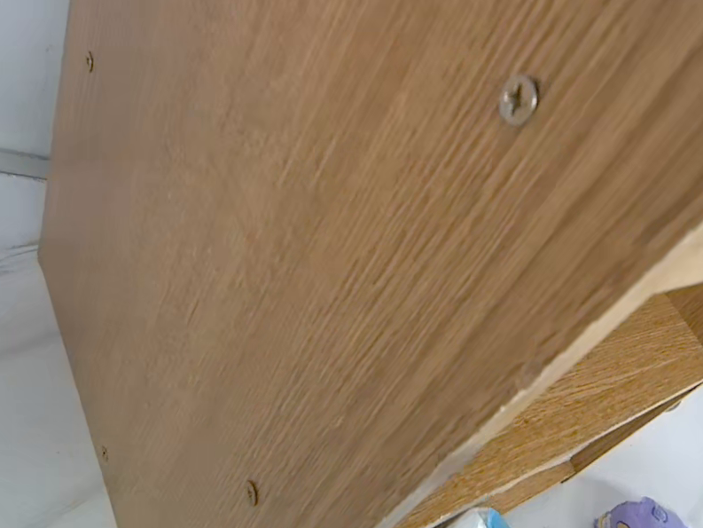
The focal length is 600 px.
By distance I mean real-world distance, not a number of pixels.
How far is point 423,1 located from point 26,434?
319mm

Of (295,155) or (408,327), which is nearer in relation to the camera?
(408,327)

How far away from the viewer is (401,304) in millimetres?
136

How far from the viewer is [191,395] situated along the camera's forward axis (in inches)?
9.40

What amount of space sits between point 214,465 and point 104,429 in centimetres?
13.1

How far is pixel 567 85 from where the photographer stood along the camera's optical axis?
96 mm

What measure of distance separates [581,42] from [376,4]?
0.055 metres

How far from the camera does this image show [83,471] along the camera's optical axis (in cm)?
34.5

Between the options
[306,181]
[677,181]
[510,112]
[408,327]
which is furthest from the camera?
[306,181]

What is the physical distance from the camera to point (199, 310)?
8.91 inches

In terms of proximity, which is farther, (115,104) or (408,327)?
(115,104)

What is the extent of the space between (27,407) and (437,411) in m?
0.298

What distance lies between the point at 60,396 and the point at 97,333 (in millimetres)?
64

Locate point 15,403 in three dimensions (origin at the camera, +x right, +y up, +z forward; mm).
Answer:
(-176, -71, 354)

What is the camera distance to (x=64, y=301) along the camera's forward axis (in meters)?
0.371

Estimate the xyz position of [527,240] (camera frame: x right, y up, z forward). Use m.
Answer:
(0.033, 0.004, 0.105)

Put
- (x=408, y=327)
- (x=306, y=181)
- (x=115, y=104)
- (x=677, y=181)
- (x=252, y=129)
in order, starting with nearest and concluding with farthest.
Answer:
(x=677, y=181) → (x=408, y=327) → (x=306, y=181) → (x=252, y=129) → (x=115, y=104)

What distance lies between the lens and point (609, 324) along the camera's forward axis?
0.096 m

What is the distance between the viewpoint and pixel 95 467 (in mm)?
348

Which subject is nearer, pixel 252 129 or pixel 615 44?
pixel 615 44

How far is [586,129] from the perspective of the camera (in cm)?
9.3

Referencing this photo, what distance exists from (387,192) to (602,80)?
57 millimetres

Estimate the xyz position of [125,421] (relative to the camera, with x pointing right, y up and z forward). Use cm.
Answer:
(-10.4, -7.1, 30.4)
